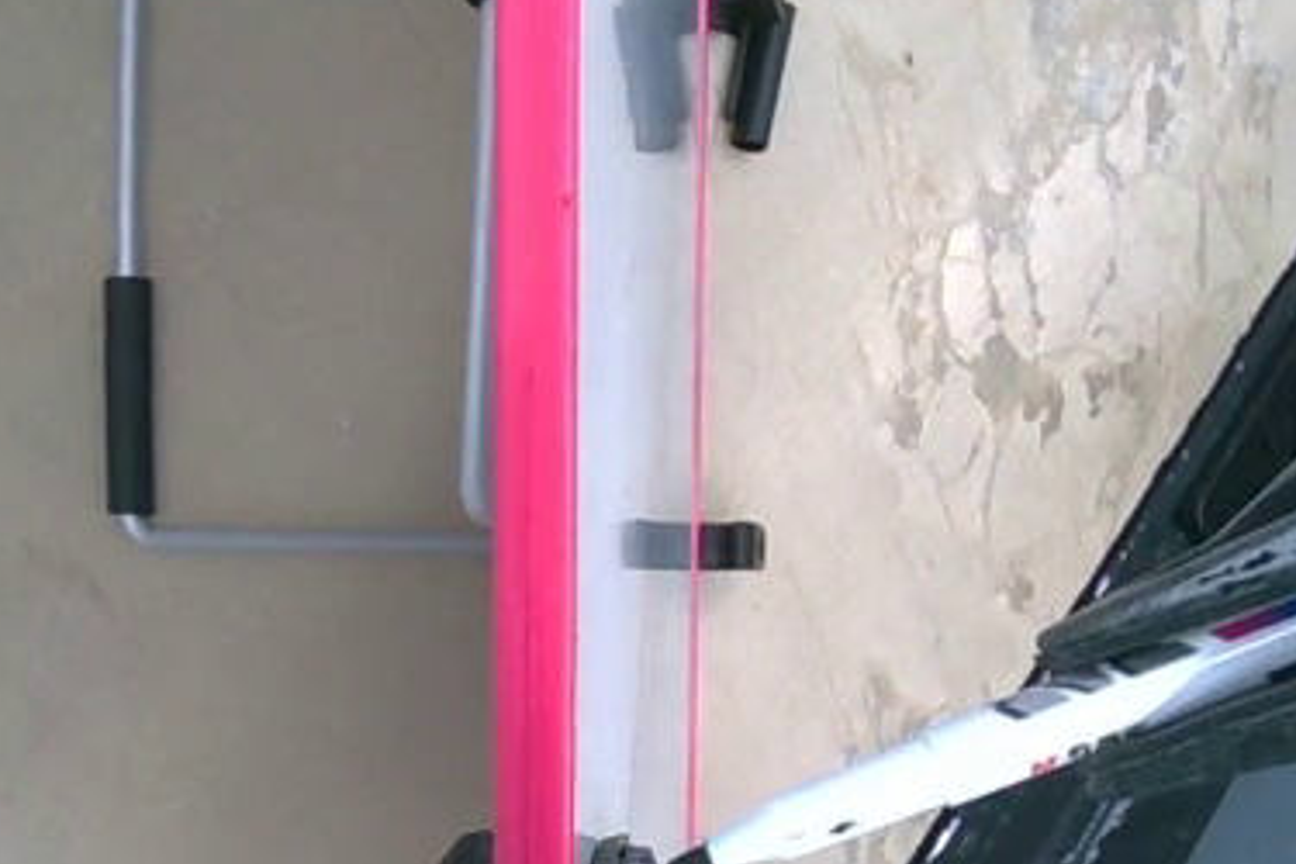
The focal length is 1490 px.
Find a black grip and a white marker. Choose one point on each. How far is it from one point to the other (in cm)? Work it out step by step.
Black grip: at (126, 295), depth ≈ 32.7 cm
White marker: at (1031, 734), depth ≈ 17.9 cm
Gap across the image ≈ 18.2 cm
Depth gap = 32.7 - 17.9 = 14.8 cm
Straight-line distance = sqrt(gap across the image^2 + depth gap^2) = sqrt(18.2^2 + 14.8^2) = 23.5 cm
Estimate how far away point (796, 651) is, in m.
0.460
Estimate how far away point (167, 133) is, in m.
0.333
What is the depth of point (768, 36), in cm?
42.1
